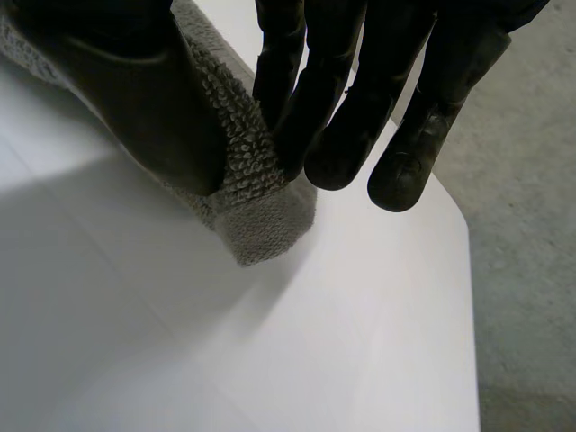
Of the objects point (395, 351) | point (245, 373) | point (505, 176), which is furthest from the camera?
point (505, 176)

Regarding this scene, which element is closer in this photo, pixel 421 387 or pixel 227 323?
pixel 227 323

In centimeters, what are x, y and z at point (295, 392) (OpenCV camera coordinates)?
(0.6, 9.5, 18.6)

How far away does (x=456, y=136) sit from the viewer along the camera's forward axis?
56.2 centimetres

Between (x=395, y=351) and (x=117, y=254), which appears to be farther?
(x=395, y=351)

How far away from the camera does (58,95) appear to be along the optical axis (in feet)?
0.502

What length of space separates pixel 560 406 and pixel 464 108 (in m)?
0.610

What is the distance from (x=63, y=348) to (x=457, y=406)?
31.1 centimetres

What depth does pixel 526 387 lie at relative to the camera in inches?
27.38

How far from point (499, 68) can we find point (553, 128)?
0.116 m

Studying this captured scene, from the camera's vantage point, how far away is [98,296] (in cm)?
13.7

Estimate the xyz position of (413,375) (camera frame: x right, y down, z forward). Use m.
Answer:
(0.099, 0.125, 0.270)

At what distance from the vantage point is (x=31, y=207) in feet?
0.424

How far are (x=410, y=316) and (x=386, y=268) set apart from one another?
0.149 feet

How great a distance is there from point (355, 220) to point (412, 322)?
10.0 centimetres

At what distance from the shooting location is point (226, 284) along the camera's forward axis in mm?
180

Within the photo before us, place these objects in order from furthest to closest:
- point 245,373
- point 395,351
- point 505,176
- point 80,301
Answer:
point 505,176, point 395,351, point 245,373, point 80,301

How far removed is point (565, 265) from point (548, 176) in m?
0.157

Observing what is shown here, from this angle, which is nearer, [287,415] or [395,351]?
[287,415]

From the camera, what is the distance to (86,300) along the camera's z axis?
13.4 cm

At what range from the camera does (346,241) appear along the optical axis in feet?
0.897

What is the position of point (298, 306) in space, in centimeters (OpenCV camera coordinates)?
(0.8, 5.6, 21.1)

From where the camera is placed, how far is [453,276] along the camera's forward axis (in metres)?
0.413
